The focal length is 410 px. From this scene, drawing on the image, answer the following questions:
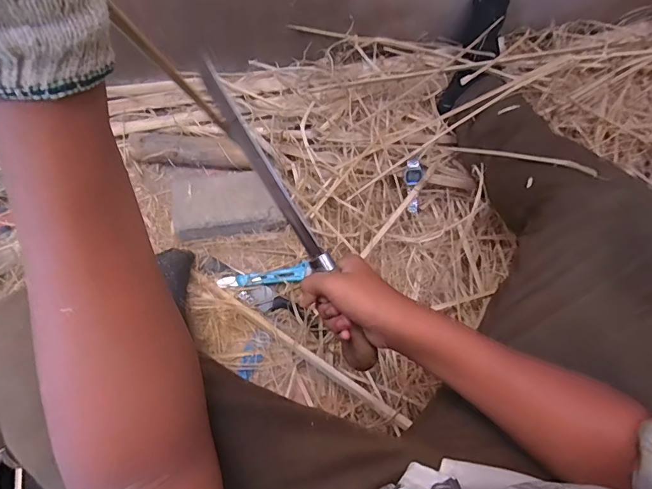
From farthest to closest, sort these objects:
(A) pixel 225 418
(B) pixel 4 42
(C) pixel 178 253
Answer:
1. (C) pixel 178 253
2. (A) pixel 225 418
3. (B) pixel 4 42

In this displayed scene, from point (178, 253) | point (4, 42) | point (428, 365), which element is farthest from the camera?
point (178, 253)

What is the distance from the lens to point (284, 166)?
789mm

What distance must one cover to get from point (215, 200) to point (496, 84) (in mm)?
544

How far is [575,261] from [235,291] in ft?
1.662

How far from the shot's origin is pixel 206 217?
72.7 cm

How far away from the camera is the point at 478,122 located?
0.738m

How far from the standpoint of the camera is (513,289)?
49.0cm

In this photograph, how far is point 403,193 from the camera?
0.772 meters

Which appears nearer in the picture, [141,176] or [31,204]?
[31,204]

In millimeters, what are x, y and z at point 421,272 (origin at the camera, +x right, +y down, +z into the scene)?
(166, 49, 749)

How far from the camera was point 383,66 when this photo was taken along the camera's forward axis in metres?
0.860

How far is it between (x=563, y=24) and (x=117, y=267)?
0.977 metres

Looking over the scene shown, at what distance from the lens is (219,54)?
79.6 centimetres

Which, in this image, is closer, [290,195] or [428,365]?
[428,365]

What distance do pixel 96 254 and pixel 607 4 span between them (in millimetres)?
1053

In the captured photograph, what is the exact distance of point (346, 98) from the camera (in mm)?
797

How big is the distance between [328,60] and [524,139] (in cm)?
40.7

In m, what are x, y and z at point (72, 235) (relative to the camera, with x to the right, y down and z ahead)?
(-0.110, -0.004, 0.169)

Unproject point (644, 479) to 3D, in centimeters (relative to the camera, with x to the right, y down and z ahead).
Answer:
(21.2, 15.8, 30.0)

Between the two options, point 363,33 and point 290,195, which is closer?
point 290,195

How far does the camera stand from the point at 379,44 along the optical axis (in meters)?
0.834

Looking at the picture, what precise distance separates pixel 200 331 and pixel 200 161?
33.1 cm
